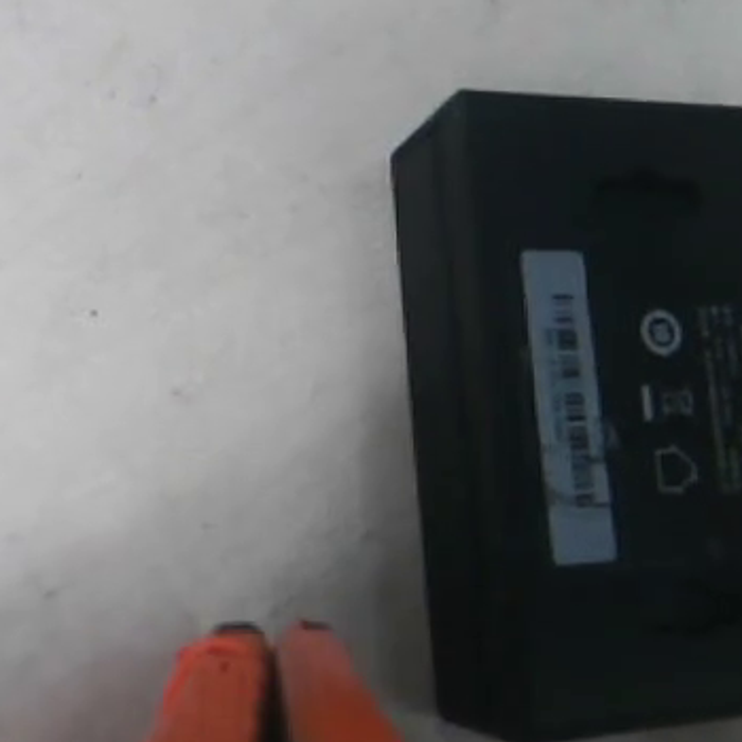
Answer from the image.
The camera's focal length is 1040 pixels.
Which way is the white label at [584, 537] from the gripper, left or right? right
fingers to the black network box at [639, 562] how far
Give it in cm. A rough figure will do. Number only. 5
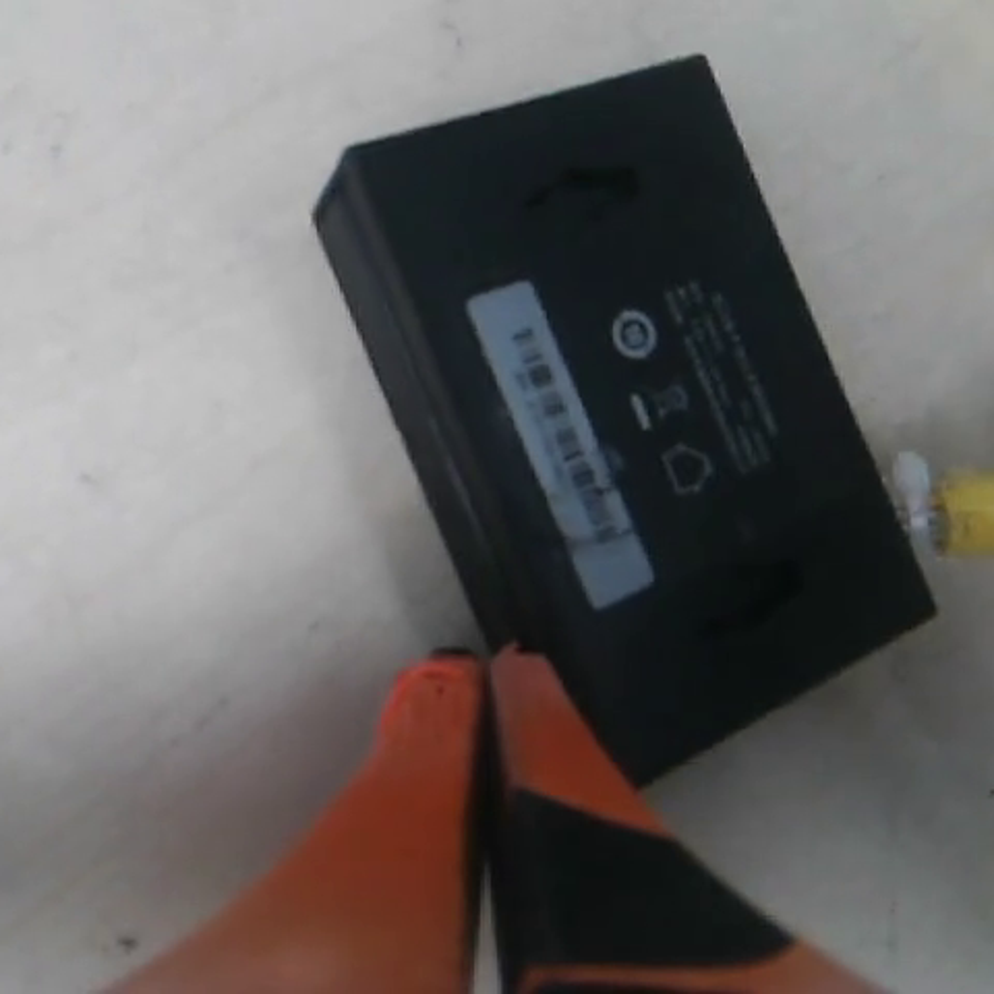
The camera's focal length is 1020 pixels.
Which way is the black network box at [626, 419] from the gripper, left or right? right
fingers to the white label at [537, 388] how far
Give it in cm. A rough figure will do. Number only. 4
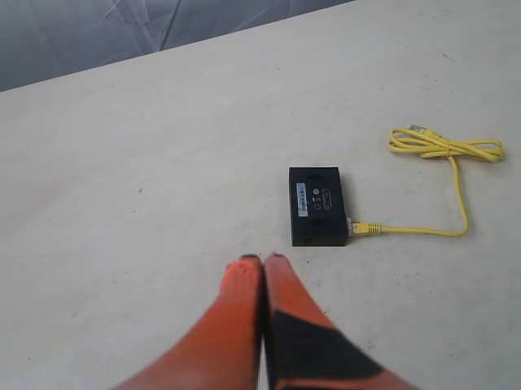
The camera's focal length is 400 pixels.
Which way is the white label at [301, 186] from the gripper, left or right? right
